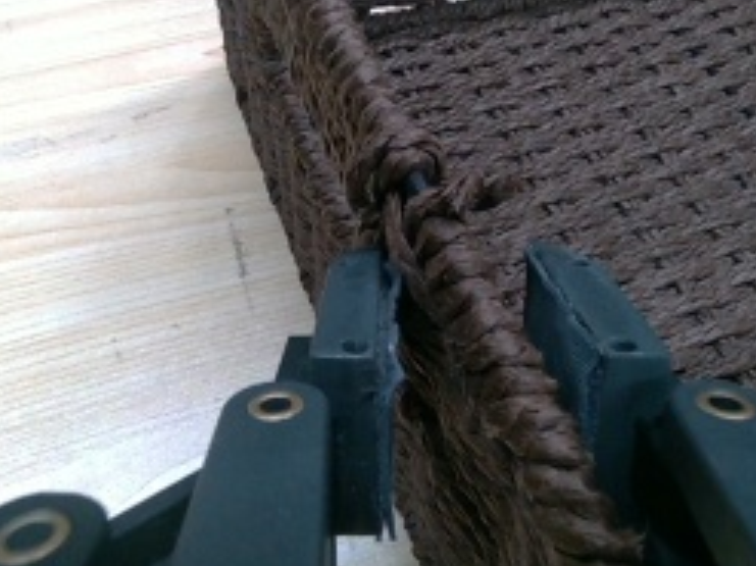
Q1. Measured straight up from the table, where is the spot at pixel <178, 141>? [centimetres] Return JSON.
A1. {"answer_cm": 0.0}

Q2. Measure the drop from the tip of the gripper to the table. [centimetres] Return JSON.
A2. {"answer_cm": 8.9}

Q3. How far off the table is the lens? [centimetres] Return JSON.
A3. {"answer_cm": 18.8}

